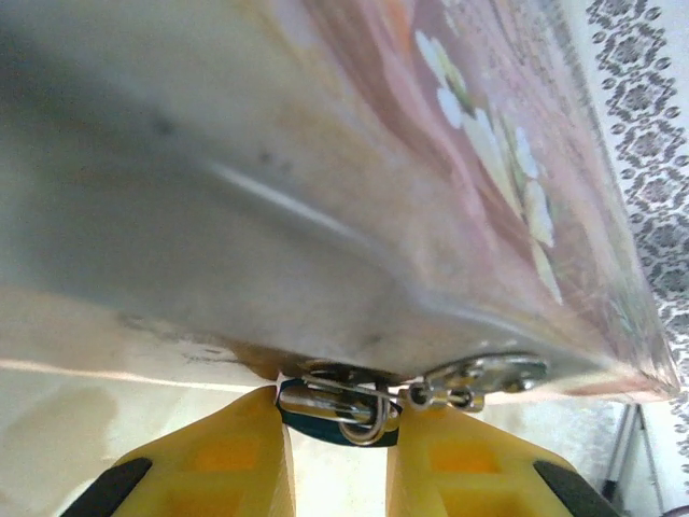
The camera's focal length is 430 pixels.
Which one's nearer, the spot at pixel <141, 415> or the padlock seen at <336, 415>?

The padlock seen at <336, 415>

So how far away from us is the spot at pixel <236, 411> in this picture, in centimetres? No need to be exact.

Approximately 8 cm

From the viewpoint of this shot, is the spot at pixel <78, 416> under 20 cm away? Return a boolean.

True

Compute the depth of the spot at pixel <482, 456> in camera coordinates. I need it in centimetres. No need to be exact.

Approximately 7 cm

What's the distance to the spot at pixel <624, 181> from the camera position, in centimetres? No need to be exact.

Approximately 55 cm

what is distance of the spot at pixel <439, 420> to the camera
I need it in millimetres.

Approximately 78 mm

